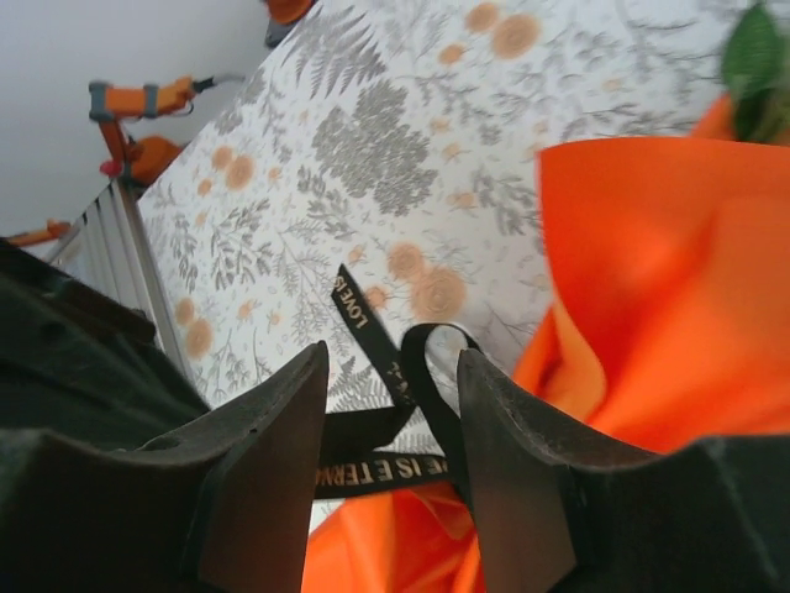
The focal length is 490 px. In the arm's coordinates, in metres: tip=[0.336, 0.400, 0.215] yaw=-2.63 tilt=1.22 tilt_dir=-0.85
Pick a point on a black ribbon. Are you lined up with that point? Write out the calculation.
Black ribbon: pixel (365, 310)
Going straight down, the gripper lands at: (542, 403)
Error right in the image: about -0.136 m
Error up in the image: about 0.079 m
Image right, in the arm's axes = (cos(yaw), sin(yaw)) = (cos(-2.63), sin(-2.63)) = (-0.872, -0.490)
Image up, in the arm's axes = (-sin(yaw), cos(yaw)) = (0.490, -0.872)
Move = error right * image right + error up * image up = -0.136 * (-0.872, -0.490) + 0.079 * (0.490, -0.872) = (0.157, -0.002) m
Target = tip + move = (0.336, 0.400) + (0.157, -0.002) = (0.493, 0.398) m
Distance to move = sqrt(0.157^2 + (-0.002)^2) = 0.157 m
Lined up (within 0.02 m)? 0.157 >= 0.02, so no
